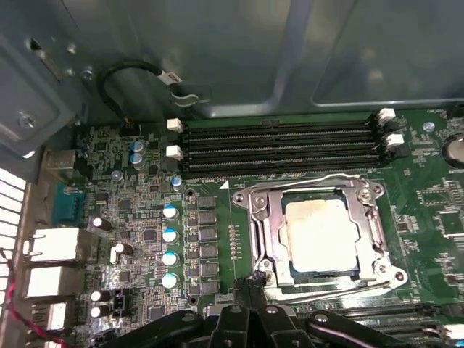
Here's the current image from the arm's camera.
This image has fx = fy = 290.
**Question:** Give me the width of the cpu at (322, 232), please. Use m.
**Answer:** 0.050

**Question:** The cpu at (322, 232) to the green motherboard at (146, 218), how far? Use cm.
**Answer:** 11.4

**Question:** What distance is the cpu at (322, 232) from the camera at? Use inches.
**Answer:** 7.0

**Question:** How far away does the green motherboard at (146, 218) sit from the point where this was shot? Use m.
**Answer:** 0.188

